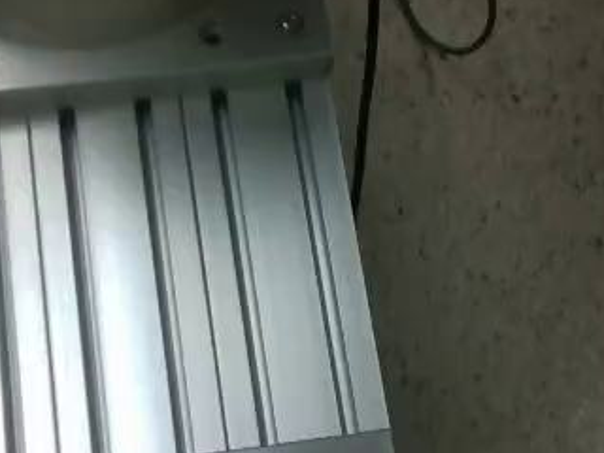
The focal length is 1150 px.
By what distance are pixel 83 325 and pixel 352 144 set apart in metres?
0.884

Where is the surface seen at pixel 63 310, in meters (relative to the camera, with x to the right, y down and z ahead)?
(-0.088, 0.031, 0.421)

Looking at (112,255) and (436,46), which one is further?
(436,46)

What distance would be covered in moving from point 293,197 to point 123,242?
0.067 m

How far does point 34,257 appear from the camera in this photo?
42.8 centimetres

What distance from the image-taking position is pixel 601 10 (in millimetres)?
1361

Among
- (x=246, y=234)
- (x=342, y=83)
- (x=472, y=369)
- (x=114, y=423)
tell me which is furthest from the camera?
(x=342, y=83)

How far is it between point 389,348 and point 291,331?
80.4 cm

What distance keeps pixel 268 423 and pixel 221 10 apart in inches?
6.24

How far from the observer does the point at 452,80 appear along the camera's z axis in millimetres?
1321

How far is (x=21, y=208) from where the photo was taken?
434 mm

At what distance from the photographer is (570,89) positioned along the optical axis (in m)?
1.325

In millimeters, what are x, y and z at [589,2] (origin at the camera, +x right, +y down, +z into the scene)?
(331, -258, 1363)

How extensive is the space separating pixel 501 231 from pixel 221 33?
862mm

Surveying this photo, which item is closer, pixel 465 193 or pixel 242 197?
pixel 242 197

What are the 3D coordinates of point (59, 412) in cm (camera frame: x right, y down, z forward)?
(-8.7, 6.7, 40.9)

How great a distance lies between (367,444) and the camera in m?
0.411

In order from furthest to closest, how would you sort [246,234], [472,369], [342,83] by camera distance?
1. [342,83]
2. [472,369]
3. [246,234]

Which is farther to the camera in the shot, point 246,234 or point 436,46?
point 436,46

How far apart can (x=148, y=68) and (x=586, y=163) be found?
93.8cm

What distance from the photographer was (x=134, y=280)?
0.427m

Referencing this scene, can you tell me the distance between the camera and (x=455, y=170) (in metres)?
1.284

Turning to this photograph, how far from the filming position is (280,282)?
0.430 metres
